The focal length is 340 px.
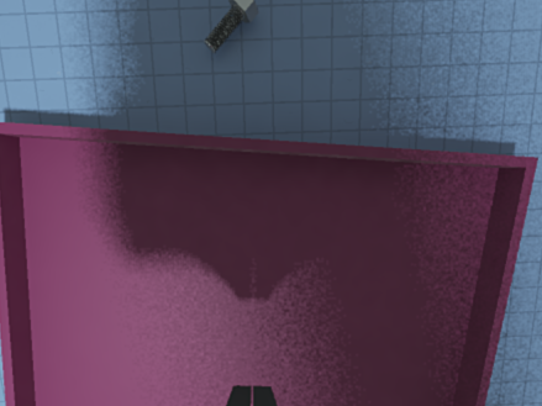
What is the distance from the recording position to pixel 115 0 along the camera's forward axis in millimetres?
172

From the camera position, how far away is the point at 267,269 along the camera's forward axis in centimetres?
18.6

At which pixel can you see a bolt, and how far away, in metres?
(232,19), 0.169 metres

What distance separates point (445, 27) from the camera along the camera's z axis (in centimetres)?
18.8

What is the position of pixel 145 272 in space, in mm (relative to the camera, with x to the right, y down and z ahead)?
(-71, 39, 180)

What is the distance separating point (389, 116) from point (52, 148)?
0.18m

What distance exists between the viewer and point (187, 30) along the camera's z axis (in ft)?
0.58

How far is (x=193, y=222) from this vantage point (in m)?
0.18

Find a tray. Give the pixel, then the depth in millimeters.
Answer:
[245,299], 186 millimeters

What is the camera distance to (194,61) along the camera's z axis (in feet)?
0.58

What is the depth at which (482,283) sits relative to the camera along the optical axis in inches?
7.58

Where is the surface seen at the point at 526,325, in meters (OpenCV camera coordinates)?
(0.149, 0.074, 0.205)

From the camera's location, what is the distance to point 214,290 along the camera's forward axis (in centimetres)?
18.4
